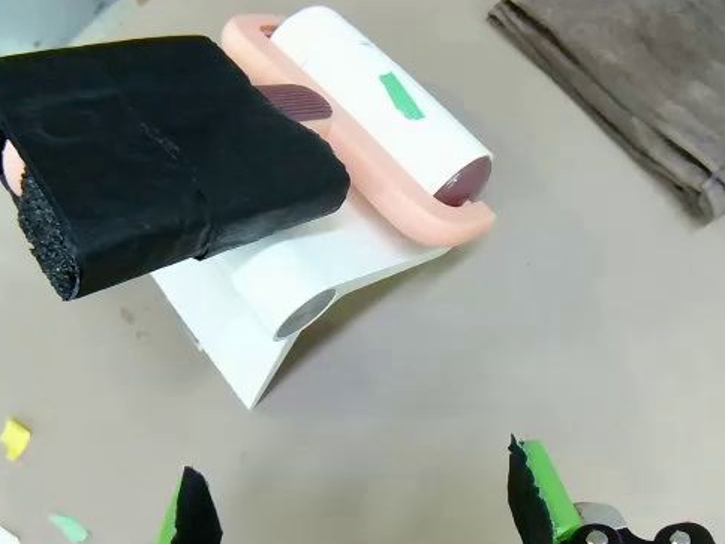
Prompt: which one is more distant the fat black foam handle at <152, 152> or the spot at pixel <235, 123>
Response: The spot at pixel <235, 123>.

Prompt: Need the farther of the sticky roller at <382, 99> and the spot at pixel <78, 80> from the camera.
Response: The sticky roller at <382, 99>.

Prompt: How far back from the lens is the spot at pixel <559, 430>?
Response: ~22.3 cm.

